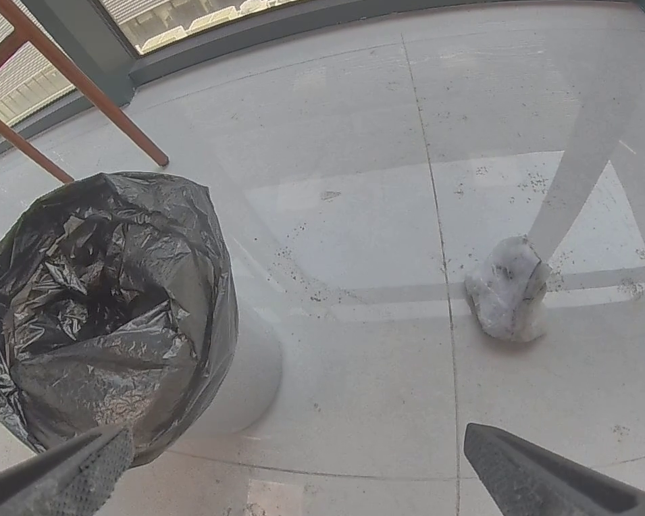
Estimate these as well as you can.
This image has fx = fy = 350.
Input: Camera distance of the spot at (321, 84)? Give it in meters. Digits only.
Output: 0.636
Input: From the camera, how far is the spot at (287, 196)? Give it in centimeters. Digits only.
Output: 54.4
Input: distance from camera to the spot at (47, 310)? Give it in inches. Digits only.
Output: 11.1
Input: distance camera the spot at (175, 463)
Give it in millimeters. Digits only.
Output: 416
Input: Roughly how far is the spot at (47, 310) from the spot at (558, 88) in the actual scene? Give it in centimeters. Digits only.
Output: 76.5
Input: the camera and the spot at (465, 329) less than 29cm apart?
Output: no
